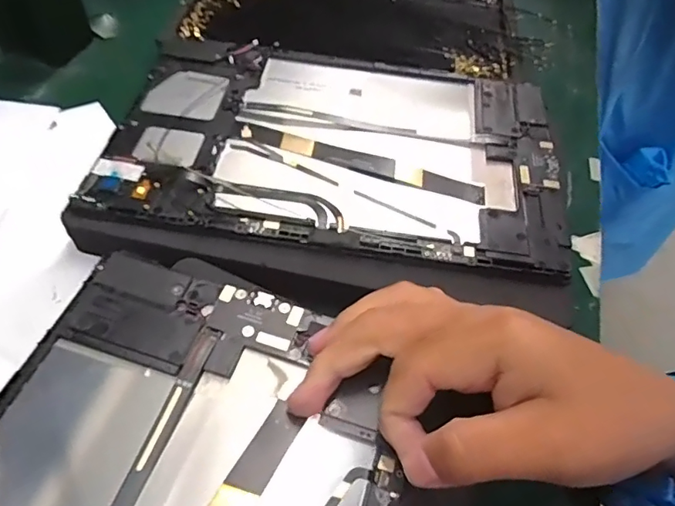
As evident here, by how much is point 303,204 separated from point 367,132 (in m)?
0.07

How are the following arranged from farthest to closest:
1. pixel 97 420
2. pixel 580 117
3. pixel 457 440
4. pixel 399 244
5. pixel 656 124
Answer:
1. pixel 656 124
2. pixel 580 117
3. pixel 399 244
4. pixel 97 420
5. pixel 457 440

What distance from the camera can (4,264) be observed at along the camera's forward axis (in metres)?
0.25

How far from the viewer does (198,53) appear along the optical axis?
32.1cm

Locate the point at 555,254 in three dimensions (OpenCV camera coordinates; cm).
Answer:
(10.5, 0.1, 24.2)

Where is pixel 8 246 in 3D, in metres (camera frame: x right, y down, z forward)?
(-0.160, -0.003, 0.255)

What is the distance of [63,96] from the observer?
1.052 ft

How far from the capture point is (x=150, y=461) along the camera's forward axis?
0.18 metres

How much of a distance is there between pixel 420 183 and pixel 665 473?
0.16 meters

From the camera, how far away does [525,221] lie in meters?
0.25

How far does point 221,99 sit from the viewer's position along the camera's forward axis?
11.72 inches

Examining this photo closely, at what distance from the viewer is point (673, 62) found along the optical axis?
20.59 inches

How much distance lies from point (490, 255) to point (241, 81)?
18.1 centimetres

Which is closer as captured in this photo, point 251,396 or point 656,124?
point 251,396

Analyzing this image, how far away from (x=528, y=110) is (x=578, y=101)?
0.264ft

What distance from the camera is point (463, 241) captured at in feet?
0.81

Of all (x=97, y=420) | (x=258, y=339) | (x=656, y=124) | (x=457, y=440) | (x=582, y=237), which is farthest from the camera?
(x=656, y=124)

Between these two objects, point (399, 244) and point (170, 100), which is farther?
point (170, 100)

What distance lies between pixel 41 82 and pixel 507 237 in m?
0.30

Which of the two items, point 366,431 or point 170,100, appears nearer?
point 366,431

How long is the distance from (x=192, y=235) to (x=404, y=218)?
4.03 inches

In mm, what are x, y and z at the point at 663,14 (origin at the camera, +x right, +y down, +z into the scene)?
(330, -241, 506)

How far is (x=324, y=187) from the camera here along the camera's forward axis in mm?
265
